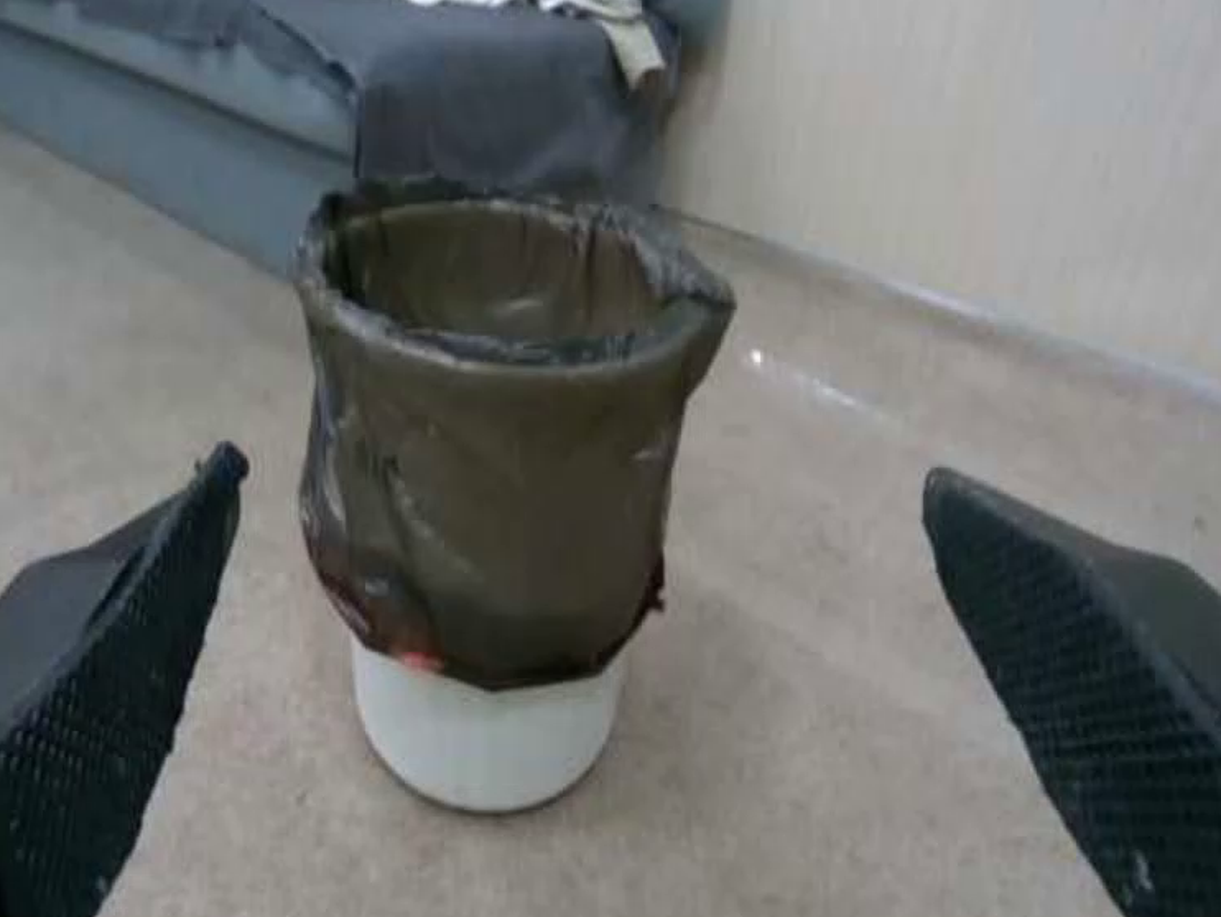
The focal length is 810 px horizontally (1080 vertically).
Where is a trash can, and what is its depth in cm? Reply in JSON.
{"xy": [492, 491], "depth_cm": 42.3}
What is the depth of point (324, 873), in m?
0.48
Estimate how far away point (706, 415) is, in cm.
100.4
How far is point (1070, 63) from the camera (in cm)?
119.1
